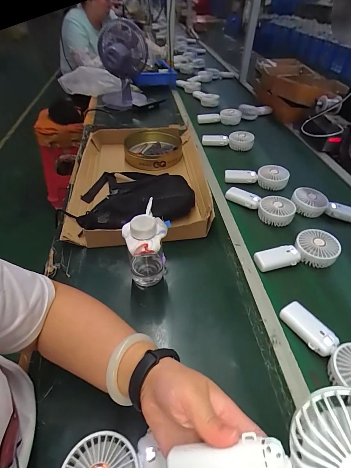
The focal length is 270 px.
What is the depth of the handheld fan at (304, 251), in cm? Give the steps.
Endpoints: (253, 254), (341, 248)
Actual span ≈ 19.2 cm
Span in pixels = √((341 - 253)² + (254 - 248)²) = 88 px
Distance = focal length × actual span / span in pixels = 270 × 19.2 / 88 = 58.9 cm
